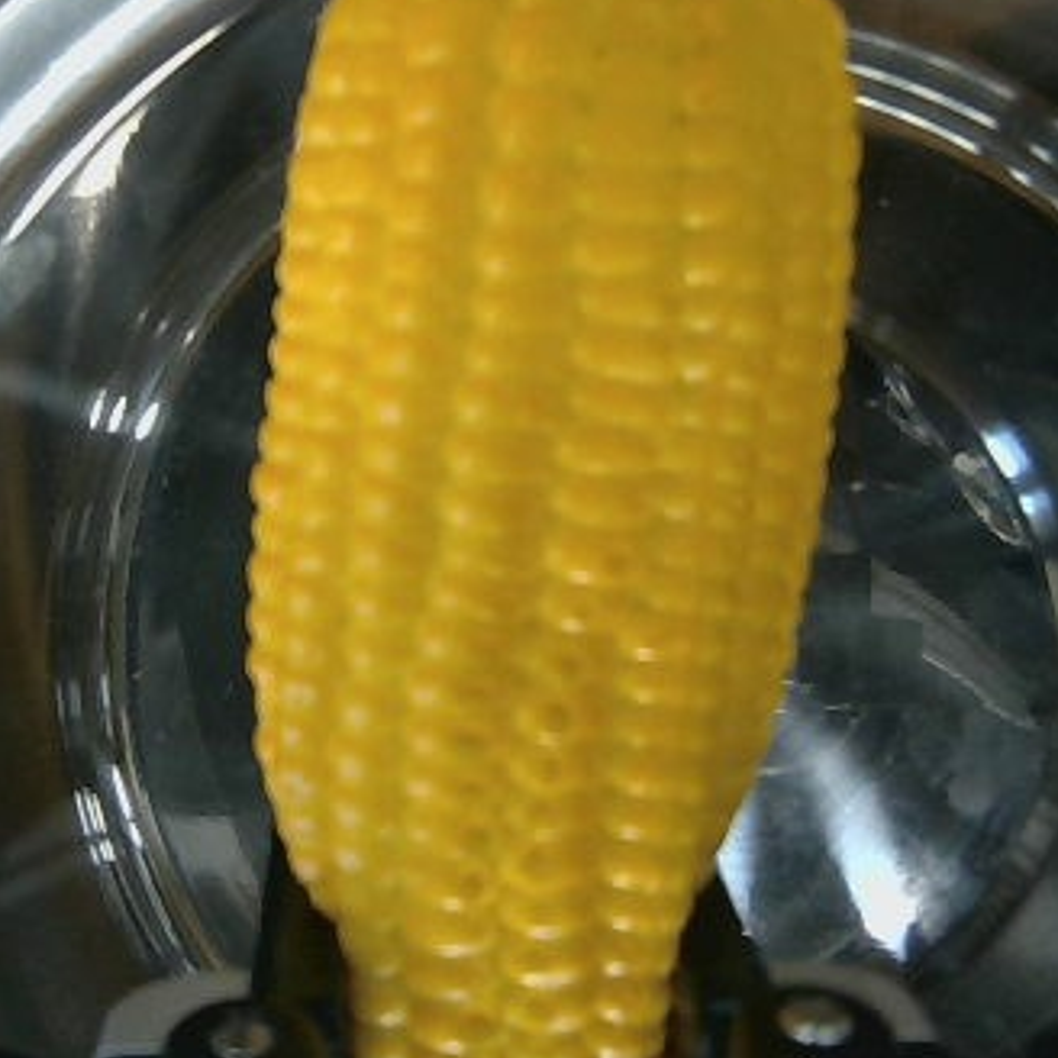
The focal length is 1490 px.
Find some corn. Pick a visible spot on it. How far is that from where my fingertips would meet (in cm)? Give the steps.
Where the fingertips would meet: pixel (479, 905), depth ≈ 16.0 cm
Corn: pixel (566, 259), depth ≈ 13.0 cm
Ahead = object depth − fingertip depth = 13.0 − 16.0 = -3.0 cm
Right of the fingertips ≈ 0.5 cm
Down from the fingertips ≈ -6.7 cm
Straight-line distance = √(ahead² + right² + down²) = √((-3.0)² + 0.5² + (-6.7)²) = 7.4 cm
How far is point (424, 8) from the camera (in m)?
0.134
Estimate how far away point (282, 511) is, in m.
0.139
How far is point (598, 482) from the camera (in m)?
0.131
